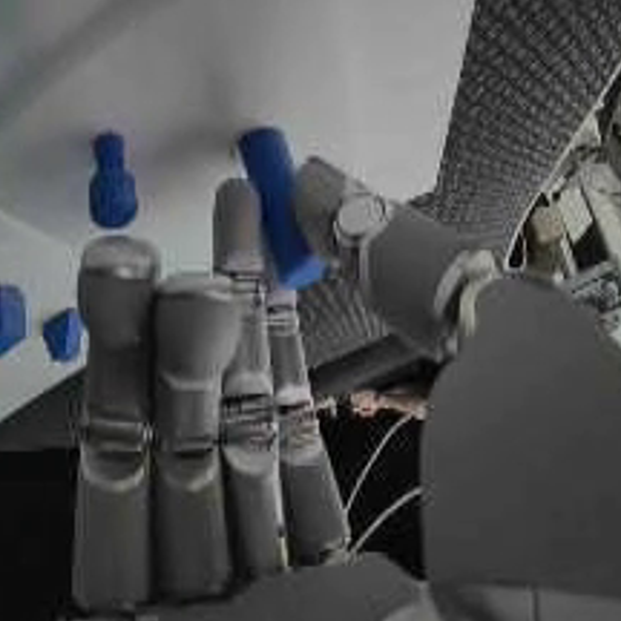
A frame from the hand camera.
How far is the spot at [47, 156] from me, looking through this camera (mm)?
98 mm
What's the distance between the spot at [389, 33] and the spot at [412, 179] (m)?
0.100 m
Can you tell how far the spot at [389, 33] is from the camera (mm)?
113 mm
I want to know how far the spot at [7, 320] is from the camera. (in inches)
4.9 in
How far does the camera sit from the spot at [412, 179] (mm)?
207 mm
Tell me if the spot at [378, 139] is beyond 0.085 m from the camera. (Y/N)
Y
